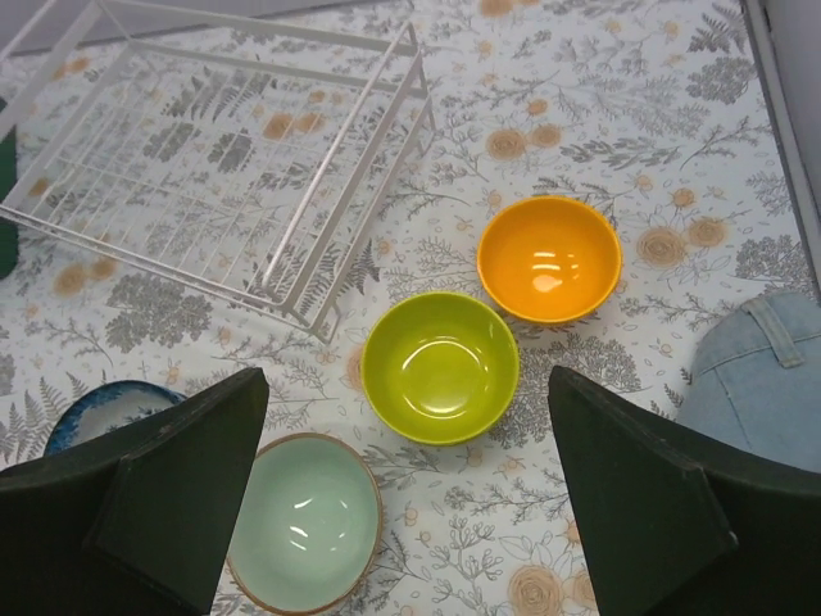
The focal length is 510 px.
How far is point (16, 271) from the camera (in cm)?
57.5
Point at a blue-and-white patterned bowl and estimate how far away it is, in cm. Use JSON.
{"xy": [116, 404], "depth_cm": 39.9}
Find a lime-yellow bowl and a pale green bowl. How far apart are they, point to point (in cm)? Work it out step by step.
Lime-yellow bowl: pixel (440, 356), depth ≈ 40.8 cm
Pale green bowl: pixel (309, 520), depth ≈ 40.9 cm
Difference across the image ≈ 17.1 cm
Depth difference = 40.9 - 40.8 = 0.1 cm
Distance = √(difference across the image² + depth difference²) = √(17.1² + 0.1²) = 17.1 cm
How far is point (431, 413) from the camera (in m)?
0.396
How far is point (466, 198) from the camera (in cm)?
49.6
